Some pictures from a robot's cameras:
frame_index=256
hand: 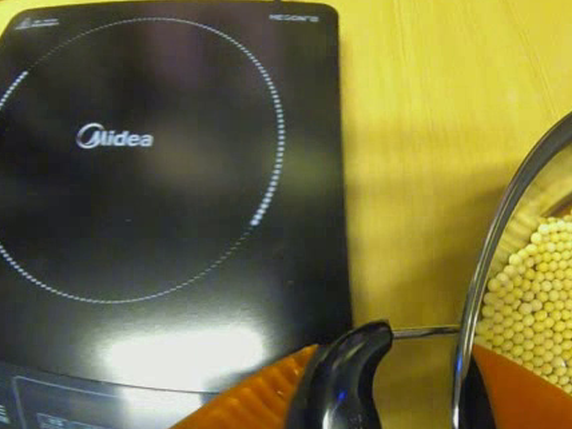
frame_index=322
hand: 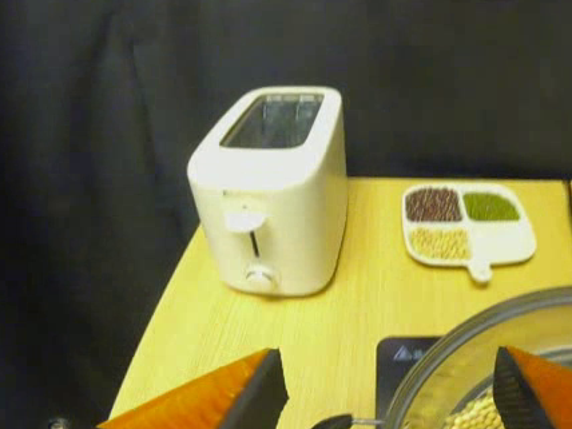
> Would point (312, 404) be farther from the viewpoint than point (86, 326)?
nope
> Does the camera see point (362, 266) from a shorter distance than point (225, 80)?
yep
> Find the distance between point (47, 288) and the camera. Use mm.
The camera sees point (47, 288) at a depth of 578mm.
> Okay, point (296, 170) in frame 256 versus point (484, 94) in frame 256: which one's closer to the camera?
From the camera's viewpoint, the closer of point (296, 170) in frame 256 and point (484, 94) in frame 256 is point (296, 170) in frame 256.
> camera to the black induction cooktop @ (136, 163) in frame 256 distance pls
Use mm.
Relative to the camera, the black induction cooktop @ (136, 163) in frame 256 sits at a depth of 236mm.
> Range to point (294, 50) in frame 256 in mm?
The distance between the lens and point (294, 50) in frame 256 is 267mm.
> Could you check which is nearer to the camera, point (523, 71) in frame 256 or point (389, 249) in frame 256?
From the camera's viewpoint, the closer of point (523, 71) in frame 256 and point (389, 249) in frame 256 is point (389, 249) in frame 256.
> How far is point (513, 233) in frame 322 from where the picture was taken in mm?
From where the picture was taken, point (513, 233) in frame 322 is about 427mm away.
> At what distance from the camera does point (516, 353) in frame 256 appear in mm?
Seen from the camera, point (516, 353) in frame 256 lies at a depth of 171mm.
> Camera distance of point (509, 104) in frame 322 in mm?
The distance from the camera to point (509, 104) in frame 322 is 464mm.
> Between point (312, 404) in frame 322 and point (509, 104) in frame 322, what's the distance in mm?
The actual distance between point (312, 404) in frame 322 and point (509, 104) in frame 322 is close to 448mm.
